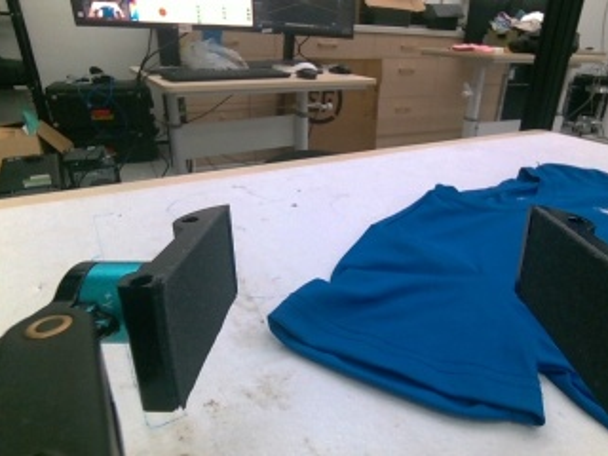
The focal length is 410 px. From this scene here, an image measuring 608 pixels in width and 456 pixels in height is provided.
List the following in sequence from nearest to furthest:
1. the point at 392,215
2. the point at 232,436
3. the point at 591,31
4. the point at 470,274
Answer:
the point at 232,436
the point at 470,274
the point at 392,215
the point at 591,31

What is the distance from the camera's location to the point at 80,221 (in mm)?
317

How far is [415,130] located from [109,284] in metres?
2.974

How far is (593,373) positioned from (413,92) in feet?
9.459

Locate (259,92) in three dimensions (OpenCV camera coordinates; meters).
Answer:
(-0.150, -0.466, 1.433)

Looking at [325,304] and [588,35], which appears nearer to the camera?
[325,304]

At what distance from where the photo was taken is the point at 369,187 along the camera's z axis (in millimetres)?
391

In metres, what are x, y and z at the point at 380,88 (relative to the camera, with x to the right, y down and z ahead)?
(0.495, -0.894, 2.603)

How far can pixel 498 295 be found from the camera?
22.6 cm

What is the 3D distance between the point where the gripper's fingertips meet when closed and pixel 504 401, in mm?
98

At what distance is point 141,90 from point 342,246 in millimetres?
2587

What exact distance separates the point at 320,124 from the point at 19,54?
1.876 meters

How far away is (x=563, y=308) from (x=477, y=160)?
0.433 metres

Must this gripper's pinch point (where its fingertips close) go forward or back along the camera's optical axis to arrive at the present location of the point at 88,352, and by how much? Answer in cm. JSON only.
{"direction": "back", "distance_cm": 5.2}

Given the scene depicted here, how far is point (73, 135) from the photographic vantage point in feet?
8.140

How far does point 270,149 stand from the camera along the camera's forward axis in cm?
201.4

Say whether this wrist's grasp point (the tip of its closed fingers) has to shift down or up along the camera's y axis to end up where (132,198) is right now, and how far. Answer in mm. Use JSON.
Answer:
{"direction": "up", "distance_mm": 32}

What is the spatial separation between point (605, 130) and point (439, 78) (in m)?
1.307

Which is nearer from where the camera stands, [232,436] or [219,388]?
[232,436]

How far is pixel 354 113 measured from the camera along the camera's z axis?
2.493 meters

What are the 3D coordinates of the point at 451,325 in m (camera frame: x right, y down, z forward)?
(0.075, 0.050, 0.204)

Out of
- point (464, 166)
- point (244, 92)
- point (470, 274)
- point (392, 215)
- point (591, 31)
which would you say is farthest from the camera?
point (591, 31)

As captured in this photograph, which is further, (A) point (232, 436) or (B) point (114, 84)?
(B) point (114, 84)

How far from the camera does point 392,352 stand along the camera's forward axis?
186 mm

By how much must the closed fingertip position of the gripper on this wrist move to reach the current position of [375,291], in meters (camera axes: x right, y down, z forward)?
(0.019, 0.027, 0.110)

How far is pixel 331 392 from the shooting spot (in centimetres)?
17.0

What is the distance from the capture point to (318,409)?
162mm
